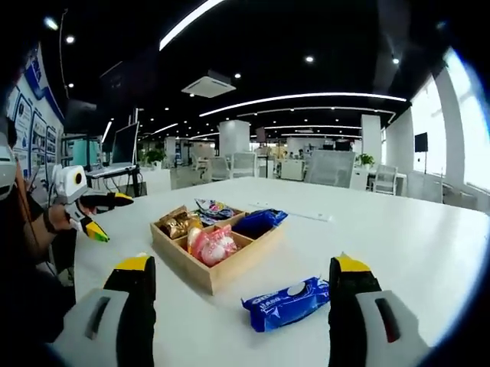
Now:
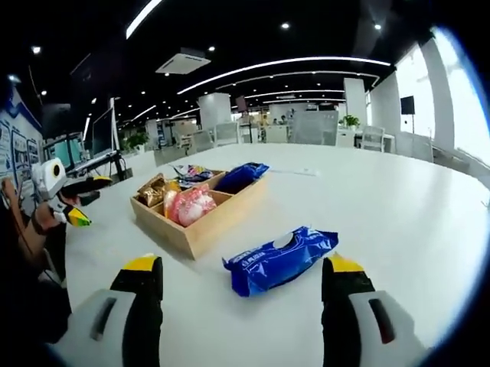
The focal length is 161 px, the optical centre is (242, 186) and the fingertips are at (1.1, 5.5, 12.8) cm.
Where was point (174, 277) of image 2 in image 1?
[192, 309]
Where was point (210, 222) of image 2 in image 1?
[231, 263]
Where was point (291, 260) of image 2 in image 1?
[301, 305]
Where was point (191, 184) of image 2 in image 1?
[212, 221]
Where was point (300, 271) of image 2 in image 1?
[308, 313]
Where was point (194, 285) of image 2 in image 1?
[211, 317]
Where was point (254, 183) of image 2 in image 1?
[273, 230]
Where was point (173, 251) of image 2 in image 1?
[192, 284]
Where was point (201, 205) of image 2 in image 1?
[223, 246]
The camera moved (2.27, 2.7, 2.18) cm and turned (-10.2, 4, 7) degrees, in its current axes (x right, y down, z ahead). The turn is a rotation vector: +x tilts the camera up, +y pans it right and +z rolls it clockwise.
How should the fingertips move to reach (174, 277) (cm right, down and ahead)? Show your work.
Match in image 1: (192, 309)
Lens distortion: too large to triangulate
Estimated depth ≈ 15.3 cm
Right of the camera ≈ -8.0 cm
Down from the camera ≈ 10.6 cm
Offset = (right, down, depth) - fingertips = (-8.0, 10.6, 15.3) - (1.1, 5.5, 12.8) = (-9.1, 5.1, 2.5) cm
Between the fingers? no
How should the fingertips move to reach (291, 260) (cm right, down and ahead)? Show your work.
Match in image 1: (301, 305)
Lens distortion: too large to triangulate
Estimated depth ≈ 12.9 cm
Right of the camera ≈ 4.4 cm
Down from the camera ≈ 6.6 cm
Offset = (right, down, depth) - fingertips = (4.4, 6.6, 12.9) - (1.1, 5.5, 12.8) = (3.3, 1.1, 0.1) cm
Between the fingers? maybe
